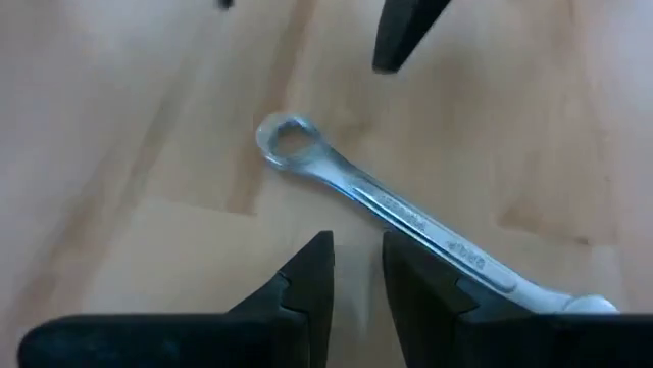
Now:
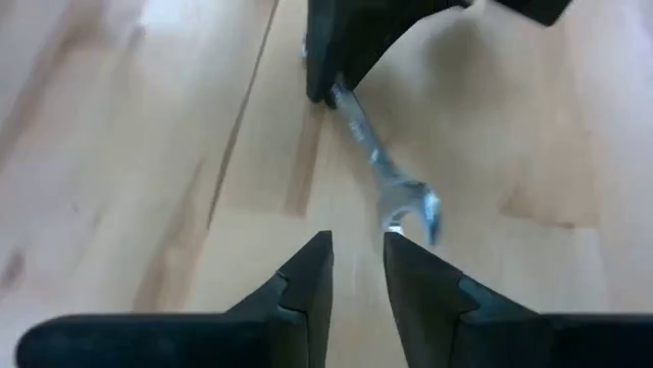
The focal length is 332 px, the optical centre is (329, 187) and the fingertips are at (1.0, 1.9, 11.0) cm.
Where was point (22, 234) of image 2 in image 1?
out of view
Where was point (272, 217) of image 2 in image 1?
[210, 213]
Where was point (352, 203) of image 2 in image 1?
[315, 203]
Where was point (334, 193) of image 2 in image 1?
[291, 192]
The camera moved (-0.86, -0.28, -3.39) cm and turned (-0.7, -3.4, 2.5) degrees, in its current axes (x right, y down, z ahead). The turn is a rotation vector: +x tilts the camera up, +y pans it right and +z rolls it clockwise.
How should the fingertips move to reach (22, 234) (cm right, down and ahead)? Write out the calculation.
Same point in image 1: out of view, so can't triangulate
Depth by eye ~ 15.4 cm
Right of the camera ~ -14.4 cm
Down from the camera ~ 2.2 cm
Offset = (right, down, depth) - fingertips = (-14.4, 2.2, 15.4) - (1.0, 1.9, 11.0) = (-15.4, 0.3, 4.4) cm
If I closed now, would that point be between the fingertips? no
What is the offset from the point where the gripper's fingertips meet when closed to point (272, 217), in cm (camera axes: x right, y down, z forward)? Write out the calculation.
Same point in image 1: (210, 213)
Lens distortion: small
With the camera's turn undone = (210, 213) rotated by (0.7, 3.4, -2.5) degrees = (233, 213)
Parallax in x = 233 - 272 = -39 px
Pixels from centre = 233 - 329 = -96 px
Depth = (focal length * move right - pixels from centre * move ahead) / parallax = (332 * (-0.86) - (-96) * (-3.39)) / (-39) = (-285.52 - 325.44) / (-39) = -610.96 / (-39) = 15.7 cm
Right of the camera = (x - centre x) * depth / focal length = (272 - 329) * 15.7 / 332 = -2.7 cm
Down from the camera = (y - centre y) * depth / focal length = (217 - 187) * 15.7 / 332 = 1.4 cm
Offset = (right, down, depth) - fingertips = (-2.7, 1.4, 15.7) - (1.0, 1.9, 11.0) = (-3.7, -0.5, 4.7) cm
If I closed now, would that point be between the fingertips? no
